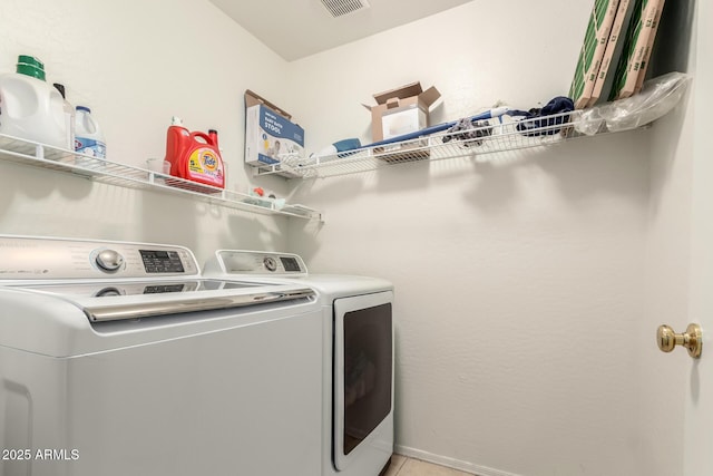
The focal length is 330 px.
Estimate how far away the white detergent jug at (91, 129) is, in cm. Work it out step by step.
Edges: (90, 108), (90, 156)
Real size ≈ 17.4 cm
Size in pixels = 156 − 108 = 48 px
Distance = focal length × real size / size in pixels = 330 × 17.4 / 48 = 119.6 cm
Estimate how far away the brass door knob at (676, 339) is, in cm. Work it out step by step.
Edges: (656, 341), (702, 341)
Real size ≈ 9.7 cm
Size in pixels = 702 − 656 = 46 px
Distance = focal length × real size / size in pixels = 330 × 9.7 / 46 = 69.6 cm
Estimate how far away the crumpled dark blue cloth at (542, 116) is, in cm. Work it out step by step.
Edges: (518, 132), (574, 105)
Real size ≈ 26.8 cm
Size in pixels = √((574 − 518)² + (132 − 105)²) = 62 px
Distance = focal length × real size / size in pixels = 330 × 26.8 / 62 = 142.6 cm
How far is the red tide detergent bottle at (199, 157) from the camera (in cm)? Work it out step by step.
Edges: (173, 117), (224, 188)
Real size ≈ 38.4 cm
Size in pixels = √((224 − 173)² + (188 − 117)²) = 87 px
Distance = focal length × real size / size in pixels = 330 × 38.4 / 87 = 145.7 cm
